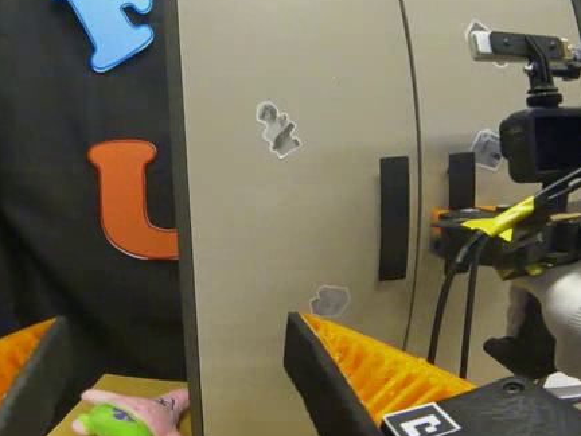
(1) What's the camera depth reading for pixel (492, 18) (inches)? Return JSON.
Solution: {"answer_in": 16.6}
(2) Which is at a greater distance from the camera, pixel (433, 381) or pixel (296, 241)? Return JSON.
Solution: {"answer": "pixel (296, 241)"}
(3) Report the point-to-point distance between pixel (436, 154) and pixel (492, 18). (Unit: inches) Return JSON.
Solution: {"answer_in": 7.8}
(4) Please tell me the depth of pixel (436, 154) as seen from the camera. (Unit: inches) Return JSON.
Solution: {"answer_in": 18.0}
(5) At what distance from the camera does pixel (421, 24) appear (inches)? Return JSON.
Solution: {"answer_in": 16.7}
